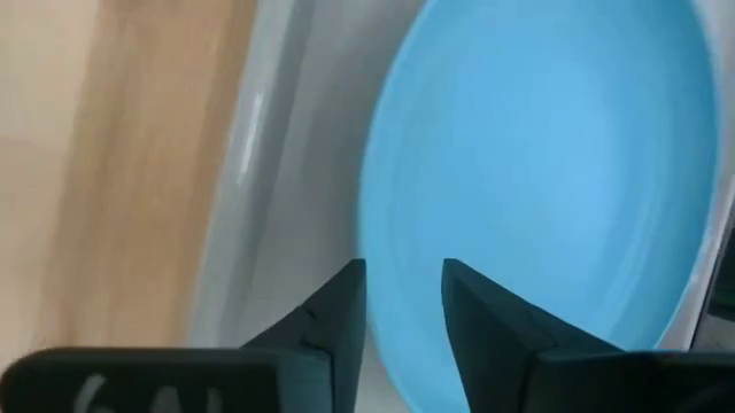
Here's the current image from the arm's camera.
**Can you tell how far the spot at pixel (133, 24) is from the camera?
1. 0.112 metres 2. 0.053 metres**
1

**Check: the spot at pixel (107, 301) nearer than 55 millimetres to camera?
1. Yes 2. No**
2

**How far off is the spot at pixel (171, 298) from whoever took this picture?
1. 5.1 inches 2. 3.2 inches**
1

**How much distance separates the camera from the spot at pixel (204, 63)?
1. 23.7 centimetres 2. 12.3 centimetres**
2

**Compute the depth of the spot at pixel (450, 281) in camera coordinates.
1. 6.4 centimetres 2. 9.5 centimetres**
2

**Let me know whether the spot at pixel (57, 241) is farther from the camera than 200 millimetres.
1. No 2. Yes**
1

